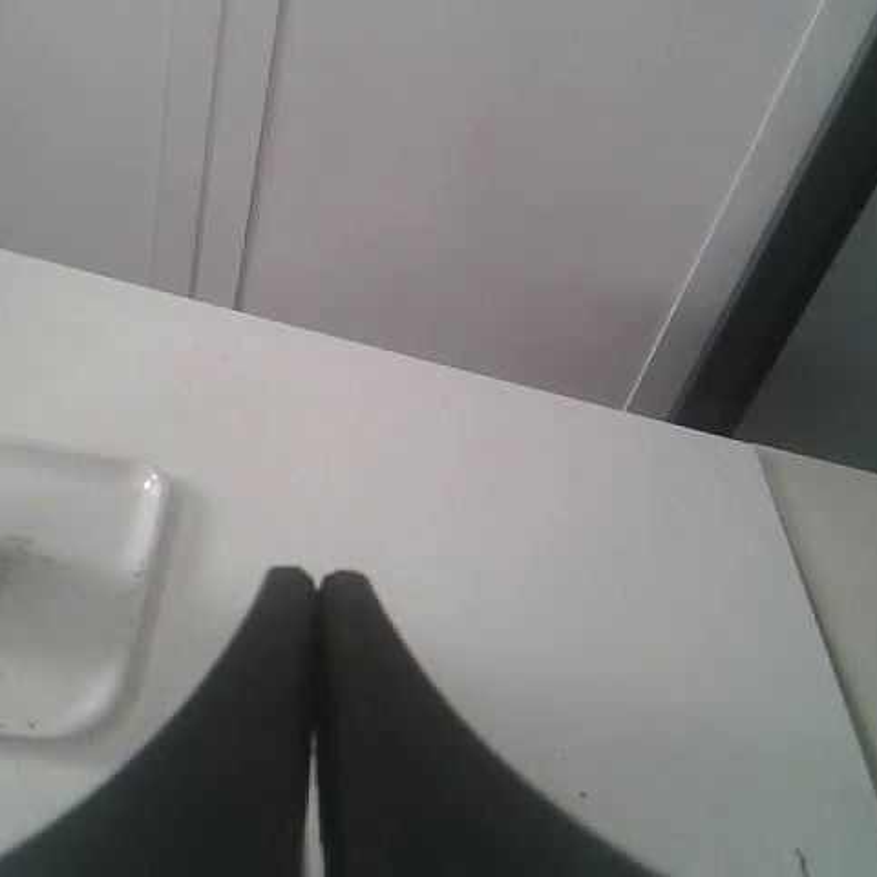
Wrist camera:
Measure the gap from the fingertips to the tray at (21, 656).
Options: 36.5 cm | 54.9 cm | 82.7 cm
36.5 cm
